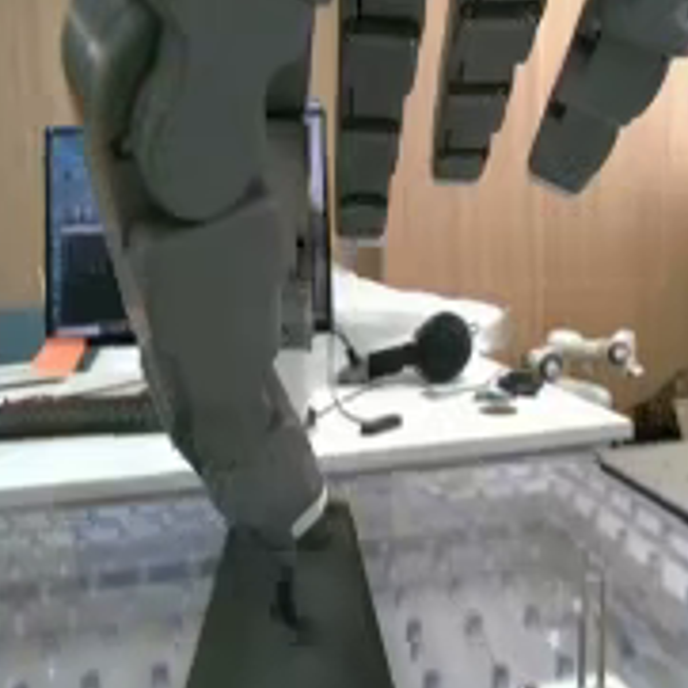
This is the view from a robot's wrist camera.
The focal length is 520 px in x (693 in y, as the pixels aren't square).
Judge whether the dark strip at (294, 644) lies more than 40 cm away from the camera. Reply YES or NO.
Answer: NO
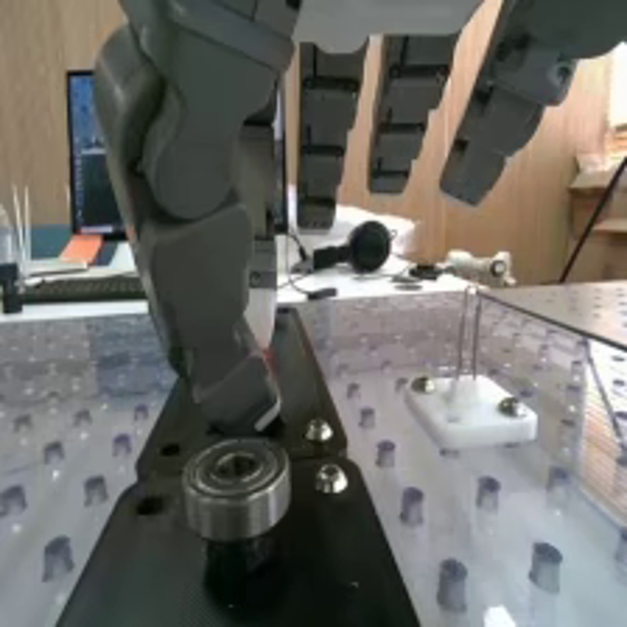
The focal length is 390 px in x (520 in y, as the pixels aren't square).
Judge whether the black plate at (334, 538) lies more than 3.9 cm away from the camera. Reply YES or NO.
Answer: YES
